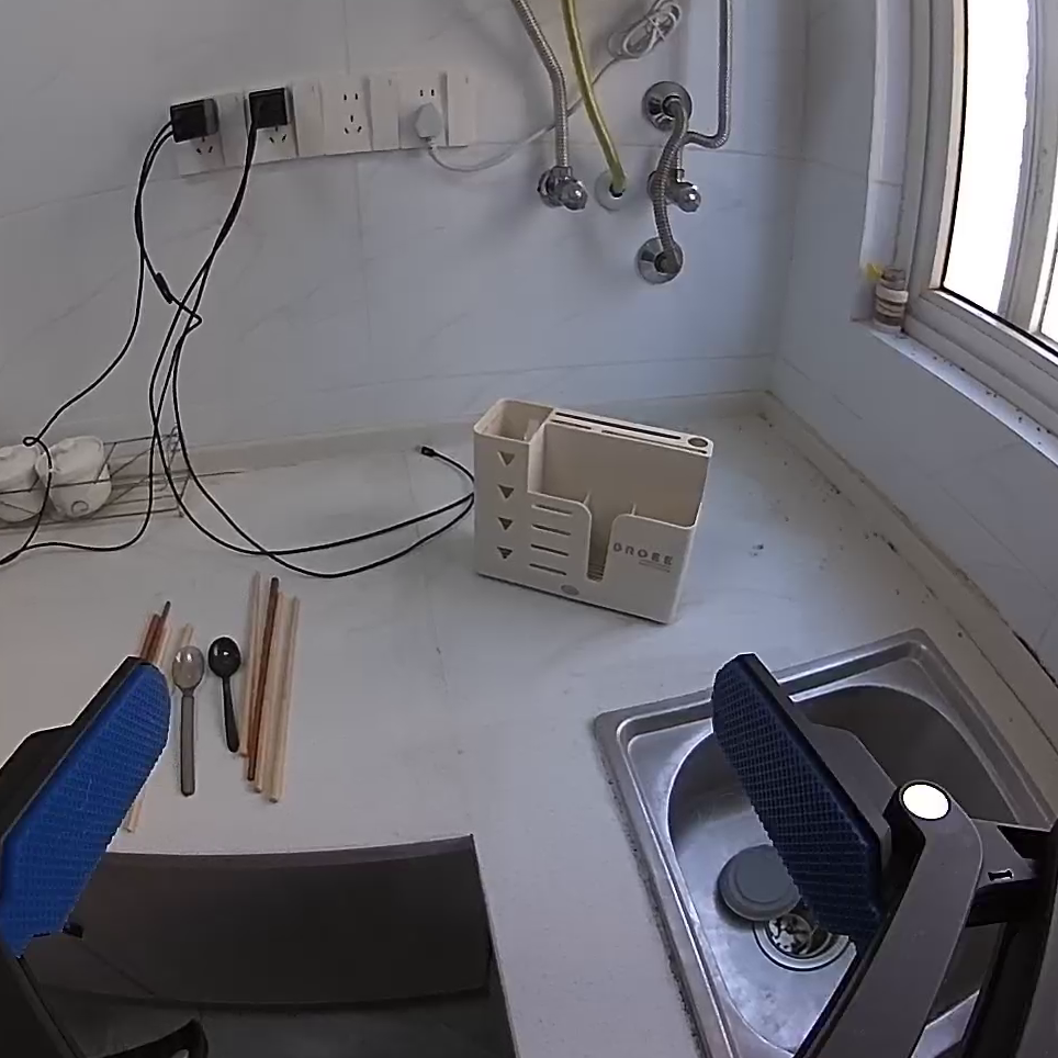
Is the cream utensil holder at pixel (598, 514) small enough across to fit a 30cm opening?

Yes.

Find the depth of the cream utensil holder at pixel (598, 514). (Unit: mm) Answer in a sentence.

Along the camera's viewing axis, the cream utensil holder at pixel (598, 514) is 632mm out.

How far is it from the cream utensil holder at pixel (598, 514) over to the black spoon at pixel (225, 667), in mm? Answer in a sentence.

The Euclidean distance from the cream utensil holder at pixel (598, 514) to the black spoon at pixel (225, 667) measures 380mm.

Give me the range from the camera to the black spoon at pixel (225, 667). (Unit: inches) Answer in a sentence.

The camera sees the black spoon at pixel (225, 667) at a depth of 23.1in.

